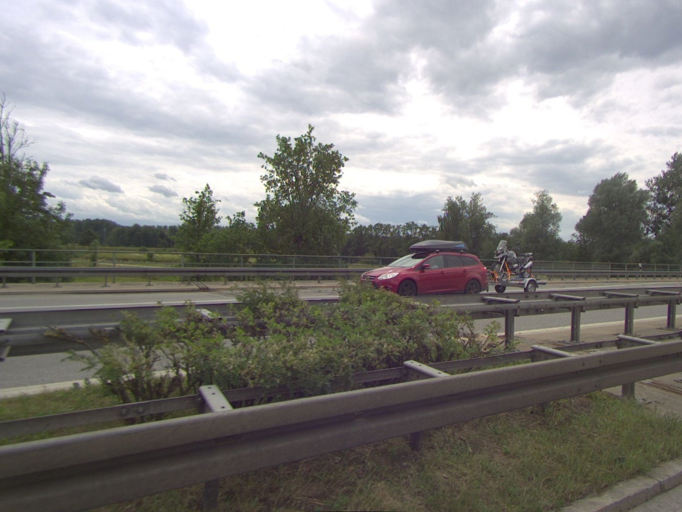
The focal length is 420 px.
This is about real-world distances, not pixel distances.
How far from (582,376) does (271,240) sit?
36.0 meters

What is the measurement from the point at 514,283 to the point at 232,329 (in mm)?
15604

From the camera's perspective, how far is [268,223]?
40.7 meters

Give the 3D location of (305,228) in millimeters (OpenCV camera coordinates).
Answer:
(-2879, -2132, 34179)

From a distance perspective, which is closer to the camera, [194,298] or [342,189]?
[194,298]

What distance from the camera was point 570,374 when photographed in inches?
122

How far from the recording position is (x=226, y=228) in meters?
38.2

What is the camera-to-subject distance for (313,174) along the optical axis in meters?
32.4

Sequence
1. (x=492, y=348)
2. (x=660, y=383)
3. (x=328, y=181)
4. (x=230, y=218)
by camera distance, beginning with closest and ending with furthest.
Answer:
(x=492, y=348) → (x=660, y=383) → (x=230, y=218) → (x=328, y=181)

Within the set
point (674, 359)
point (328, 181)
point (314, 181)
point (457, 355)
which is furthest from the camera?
point (328, 181)

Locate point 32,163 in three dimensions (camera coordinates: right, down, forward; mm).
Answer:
(-21165, -6087, 29877)

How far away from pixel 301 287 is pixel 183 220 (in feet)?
127

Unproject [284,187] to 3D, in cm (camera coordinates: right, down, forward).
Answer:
(-517, -599, 3870)

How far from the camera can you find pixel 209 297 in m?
12.0

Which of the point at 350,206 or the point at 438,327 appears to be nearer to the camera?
the point at 438,327

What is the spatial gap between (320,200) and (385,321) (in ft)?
105

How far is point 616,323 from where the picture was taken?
24.0ft

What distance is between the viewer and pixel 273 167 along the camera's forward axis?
3780cm

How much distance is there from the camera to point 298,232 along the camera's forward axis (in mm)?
36116

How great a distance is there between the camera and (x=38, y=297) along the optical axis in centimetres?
1136

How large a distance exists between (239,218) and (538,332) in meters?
32.0

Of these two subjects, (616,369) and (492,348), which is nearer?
(492,348)

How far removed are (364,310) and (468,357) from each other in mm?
918
